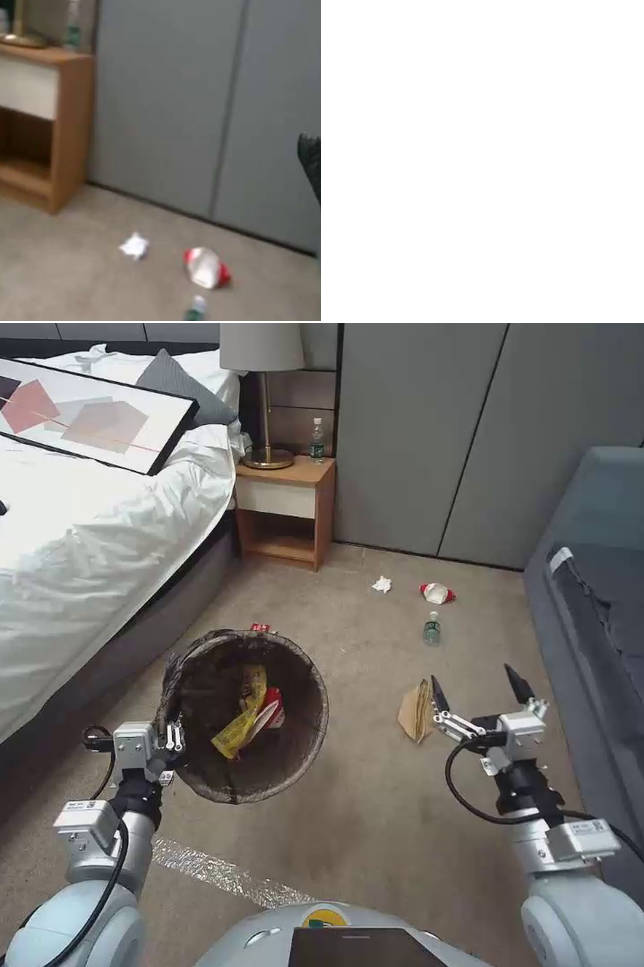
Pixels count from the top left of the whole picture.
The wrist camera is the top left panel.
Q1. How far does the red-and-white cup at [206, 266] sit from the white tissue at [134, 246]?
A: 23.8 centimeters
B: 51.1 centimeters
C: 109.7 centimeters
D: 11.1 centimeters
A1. A

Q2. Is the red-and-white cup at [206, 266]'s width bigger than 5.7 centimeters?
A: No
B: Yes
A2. B

